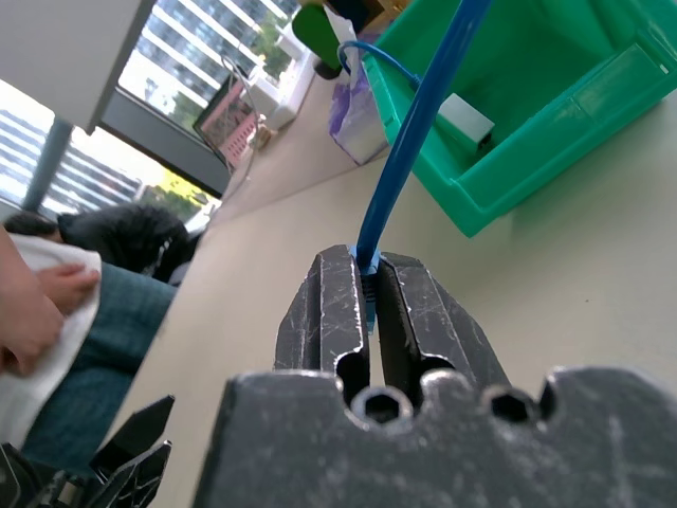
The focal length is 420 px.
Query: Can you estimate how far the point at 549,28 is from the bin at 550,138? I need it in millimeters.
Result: Approximately 124 millimeters.
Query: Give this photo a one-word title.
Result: Gripping
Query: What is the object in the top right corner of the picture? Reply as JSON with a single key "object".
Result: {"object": "green plastic bin"}
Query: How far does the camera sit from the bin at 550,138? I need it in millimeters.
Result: Approximately 193 millimeters.
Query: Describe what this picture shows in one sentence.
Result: A scuffed black gripper holds the end of a blue cable above a pale tabletop, with a green plastic bin nearby and a person in jeans seated to the left near large windows.
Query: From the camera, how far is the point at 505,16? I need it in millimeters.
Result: Approximately 290 millimeters.
